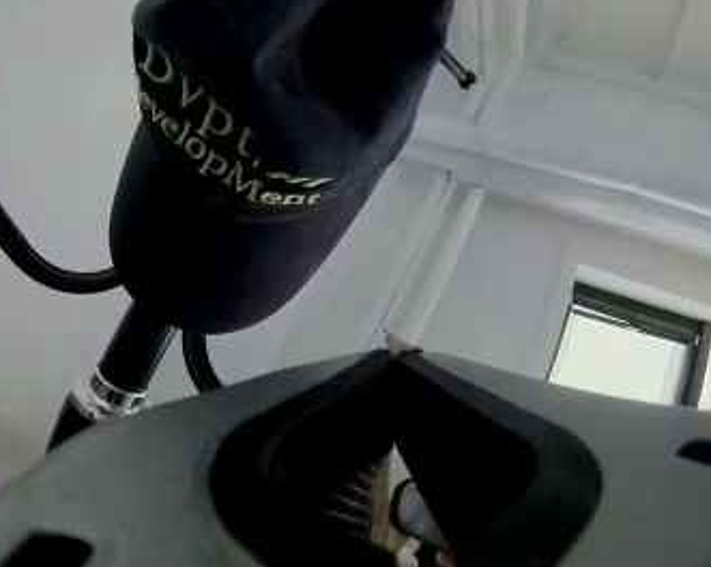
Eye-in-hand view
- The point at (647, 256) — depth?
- approximately 4.5ft
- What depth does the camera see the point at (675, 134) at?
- approximately 4.2ft
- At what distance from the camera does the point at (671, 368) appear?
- approximately 4.8ft
